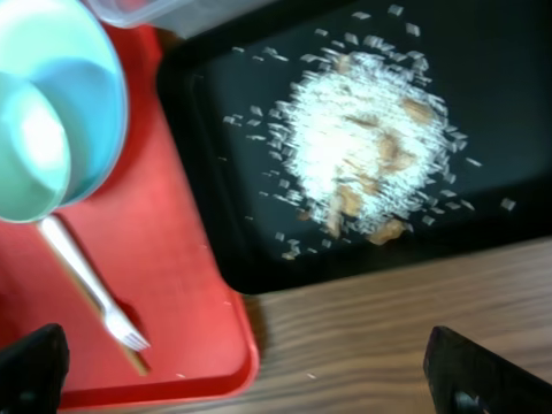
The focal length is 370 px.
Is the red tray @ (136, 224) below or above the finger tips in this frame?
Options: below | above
above
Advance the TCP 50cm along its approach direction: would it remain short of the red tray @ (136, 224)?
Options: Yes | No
No
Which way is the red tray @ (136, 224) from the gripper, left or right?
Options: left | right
left
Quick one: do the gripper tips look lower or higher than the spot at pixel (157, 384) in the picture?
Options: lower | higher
higher
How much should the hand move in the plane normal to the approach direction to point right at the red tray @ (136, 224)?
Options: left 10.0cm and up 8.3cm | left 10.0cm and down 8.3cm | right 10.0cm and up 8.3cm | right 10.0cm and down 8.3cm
left 10.0cm and down 8.3cm
